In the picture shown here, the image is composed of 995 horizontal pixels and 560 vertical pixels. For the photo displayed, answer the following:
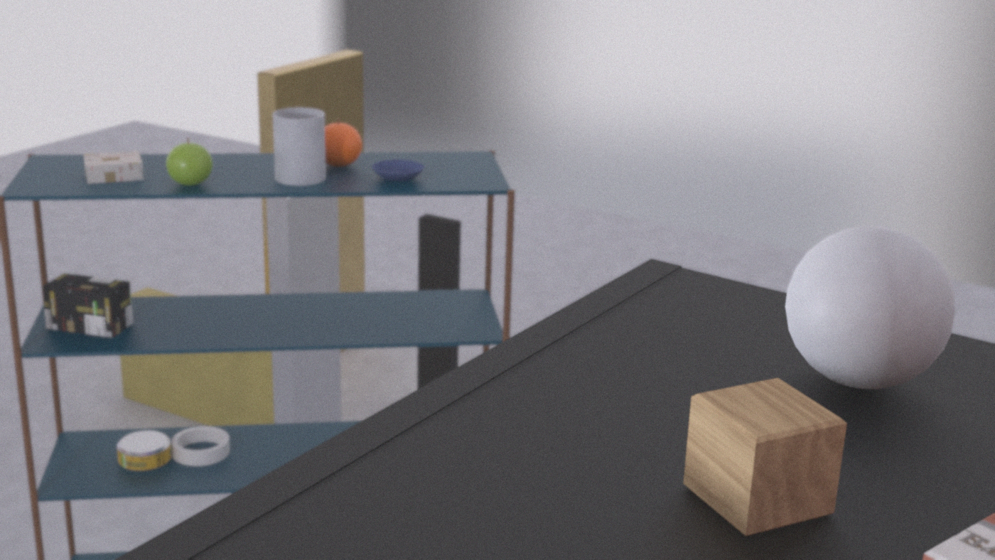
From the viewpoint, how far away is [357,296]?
2180 millimetres

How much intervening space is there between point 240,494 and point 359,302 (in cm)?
179.3

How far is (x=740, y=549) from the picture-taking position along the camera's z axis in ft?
1.155

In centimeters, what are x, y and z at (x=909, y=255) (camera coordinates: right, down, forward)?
(13.7, -0.8, 42.6)

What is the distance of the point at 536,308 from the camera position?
414.9cm

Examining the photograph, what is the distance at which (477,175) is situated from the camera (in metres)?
2.004

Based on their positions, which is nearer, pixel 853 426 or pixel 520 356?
pixel 853 426

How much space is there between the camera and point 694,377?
456 mm

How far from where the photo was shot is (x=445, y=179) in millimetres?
1981

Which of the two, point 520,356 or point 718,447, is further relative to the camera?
point 520,356

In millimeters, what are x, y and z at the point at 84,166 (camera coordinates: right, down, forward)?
(-642, -176, 1988)

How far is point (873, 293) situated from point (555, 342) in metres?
0.120

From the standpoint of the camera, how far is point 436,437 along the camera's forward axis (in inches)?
16.06

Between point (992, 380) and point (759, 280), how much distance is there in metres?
4.062

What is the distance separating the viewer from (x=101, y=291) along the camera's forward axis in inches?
77.66

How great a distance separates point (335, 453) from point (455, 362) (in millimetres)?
3017

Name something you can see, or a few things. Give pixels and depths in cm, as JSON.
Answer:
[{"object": "ball", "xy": [870, 307], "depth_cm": 41.9}]

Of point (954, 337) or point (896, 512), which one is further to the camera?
point (954, 337)
